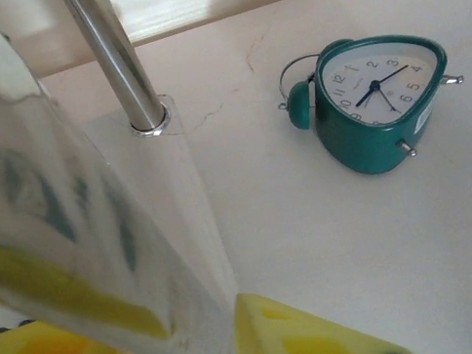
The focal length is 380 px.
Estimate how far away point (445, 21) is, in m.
0.328
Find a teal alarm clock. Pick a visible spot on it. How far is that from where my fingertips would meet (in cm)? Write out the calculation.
Where the fingertips would meet: pixel (185, 314), depth ≈ 9.4 cm
Teal alarm clock: pixel (375, 84), depth ≈ 25.5 cm
Ahead = object depth − fingertip depth = 25.5 − 9.4 = 16.1 cm
Right of the fingertips ≈ 13.0 cm
Down from the fingertips ≈ -9.6 cm
Straight-line distance = √(ahead² + right² + down²) = √(16.1² + 13.0² + (-9.6)²) = 22.8 cm
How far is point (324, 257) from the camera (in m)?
0.261
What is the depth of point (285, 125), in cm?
31.8
